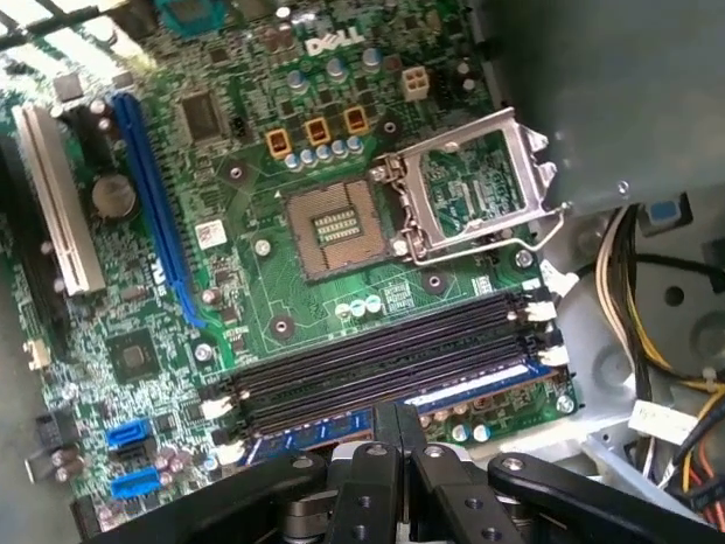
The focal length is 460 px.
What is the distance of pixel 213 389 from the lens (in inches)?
7.89

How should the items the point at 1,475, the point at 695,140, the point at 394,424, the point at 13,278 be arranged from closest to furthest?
1. the point at 695,140
2. the point at 394,424
3. the point at 1,475
4. the point at 13,278

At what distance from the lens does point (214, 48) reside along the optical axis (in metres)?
0.216

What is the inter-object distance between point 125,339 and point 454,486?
0.180 m

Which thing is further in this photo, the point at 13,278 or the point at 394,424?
the point at 13,278

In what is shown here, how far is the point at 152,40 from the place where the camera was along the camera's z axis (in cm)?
21.6

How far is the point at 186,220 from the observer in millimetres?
218

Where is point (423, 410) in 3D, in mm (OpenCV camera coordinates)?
(25, 57, 188)

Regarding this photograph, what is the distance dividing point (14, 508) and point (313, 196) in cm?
18.5

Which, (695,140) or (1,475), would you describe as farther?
(1,475)

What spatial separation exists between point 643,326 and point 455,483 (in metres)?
0.179

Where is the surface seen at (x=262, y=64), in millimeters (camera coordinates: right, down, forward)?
(-47, -97, 216)

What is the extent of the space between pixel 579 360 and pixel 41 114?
279 mm

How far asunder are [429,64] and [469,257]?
0.092m

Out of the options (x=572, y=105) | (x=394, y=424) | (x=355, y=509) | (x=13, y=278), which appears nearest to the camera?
(x=355, y=509)

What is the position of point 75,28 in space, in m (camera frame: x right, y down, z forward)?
(-0.135, -0.114, 0.216)

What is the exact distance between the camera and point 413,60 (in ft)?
0.707

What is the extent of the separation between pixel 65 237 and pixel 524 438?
23.6 centimetres

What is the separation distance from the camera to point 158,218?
0.687ft

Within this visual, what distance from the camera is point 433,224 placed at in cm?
20.8

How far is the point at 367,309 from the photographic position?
0.218m

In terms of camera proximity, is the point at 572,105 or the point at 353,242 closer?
the point at 572,105

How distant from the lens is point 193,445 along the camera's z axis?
8.64 inches
